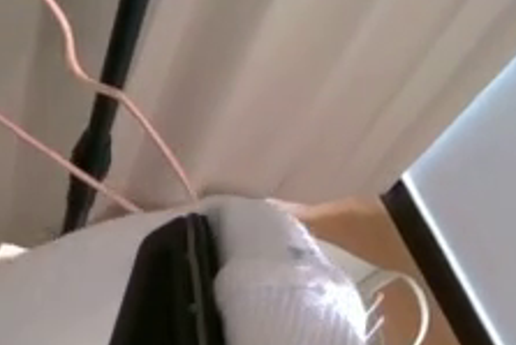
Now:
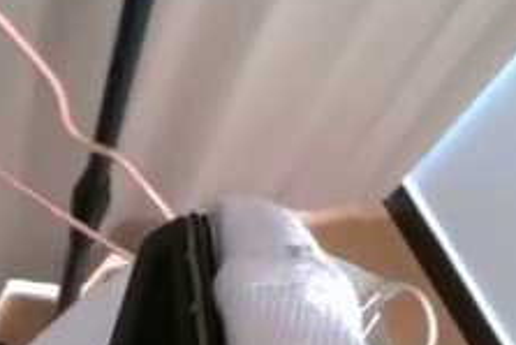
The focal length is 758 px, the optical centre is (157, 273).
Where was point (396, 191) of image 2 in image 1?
[394, 185]
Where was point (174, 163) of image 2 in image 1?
[177, 138]
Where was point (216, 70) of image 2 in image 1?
[220, 48]
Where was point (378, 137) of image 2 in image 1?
[379, 127]
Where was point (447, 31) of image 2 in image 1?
[453, 21]
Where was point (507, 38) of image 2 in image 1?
[512, 32]
